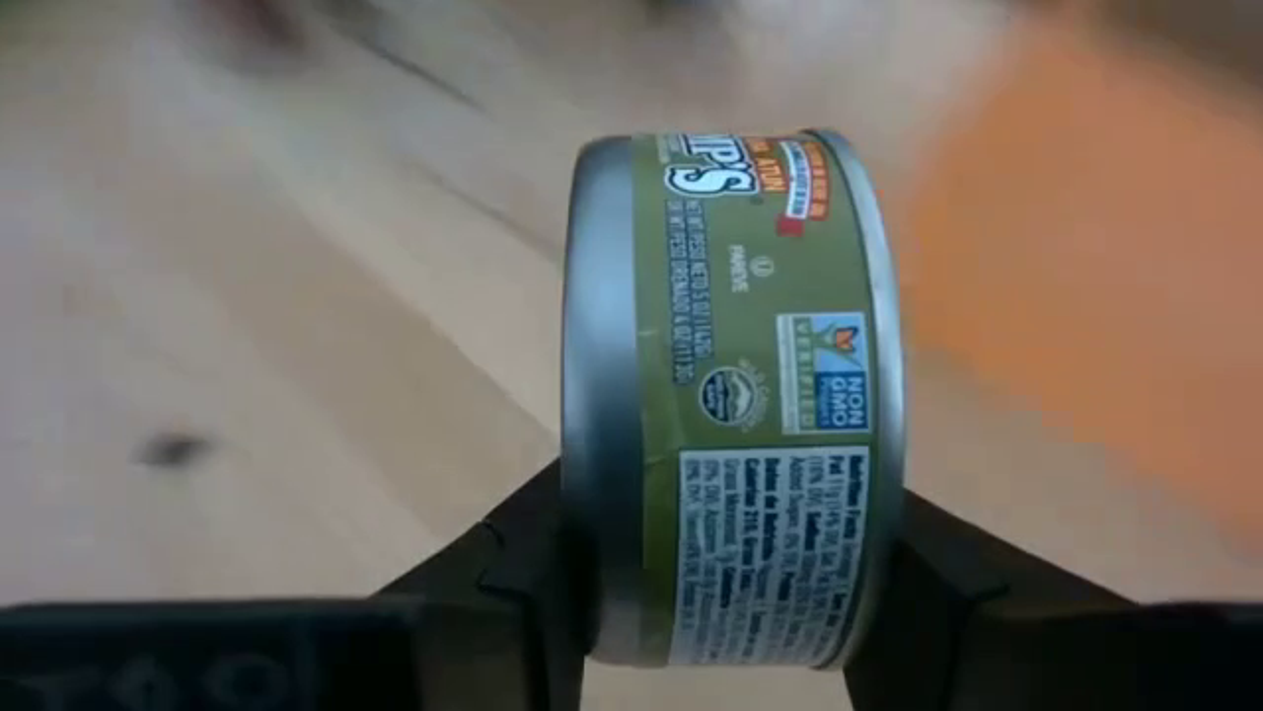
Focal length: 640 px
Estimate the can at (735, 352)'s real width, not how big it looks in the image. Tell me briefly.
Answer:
roughly 3.7 cm
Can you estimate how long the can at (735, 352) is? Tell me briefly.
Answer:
Maybe 6.8 cm.
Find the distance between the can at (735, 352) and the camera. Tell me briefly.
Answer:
Approximately 6.9 cm.
